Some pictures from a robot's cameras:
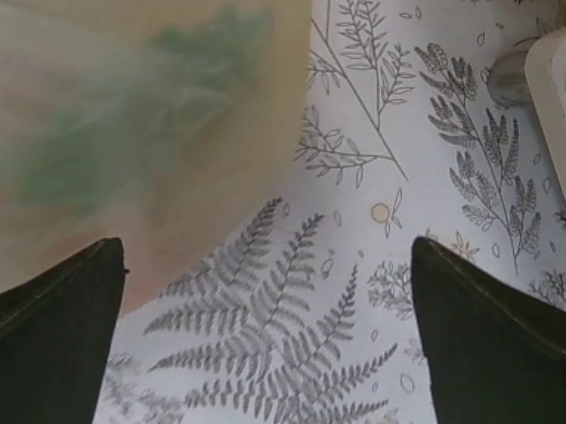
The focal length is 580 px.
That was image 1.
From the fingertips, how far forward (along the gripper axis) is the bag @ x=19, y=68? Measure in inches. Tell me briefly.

About 4 inches along the axis.

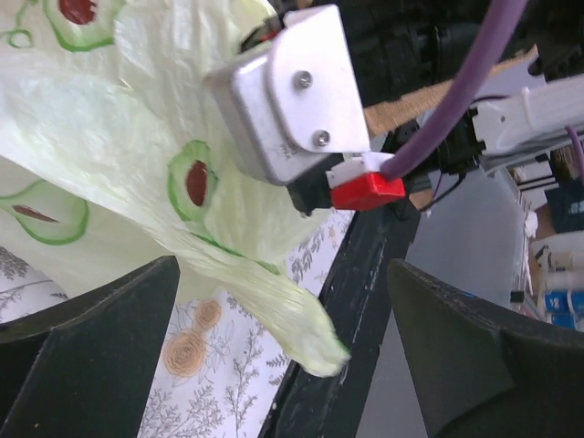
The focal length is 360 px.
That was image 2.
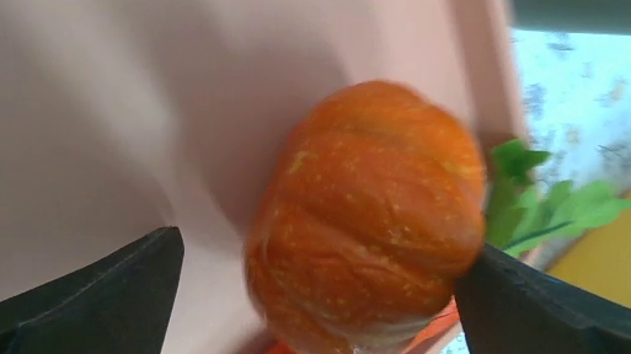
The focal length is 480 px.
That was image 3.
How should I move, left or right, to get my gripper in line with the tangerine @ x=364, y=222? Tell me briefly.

Right, I think.

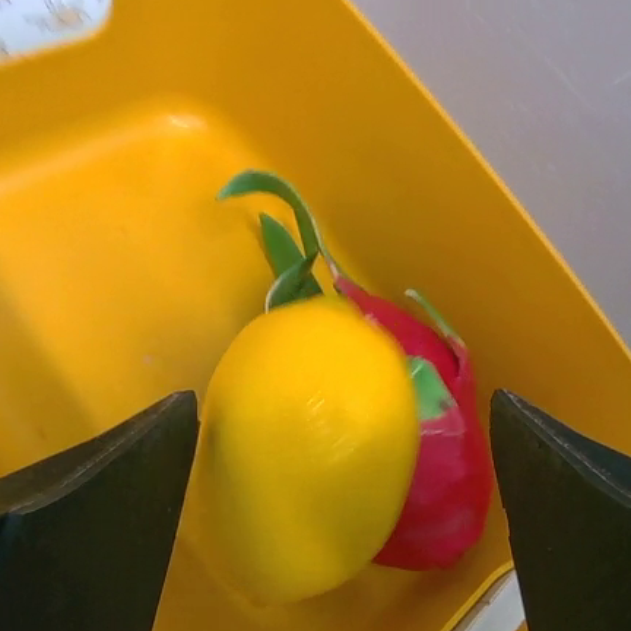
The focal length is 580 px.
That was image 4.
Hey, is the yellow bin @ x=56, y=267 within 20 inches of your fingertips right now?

Yes

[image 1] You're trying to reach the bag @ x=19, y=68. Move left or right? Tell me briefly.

Going by the photo, left.

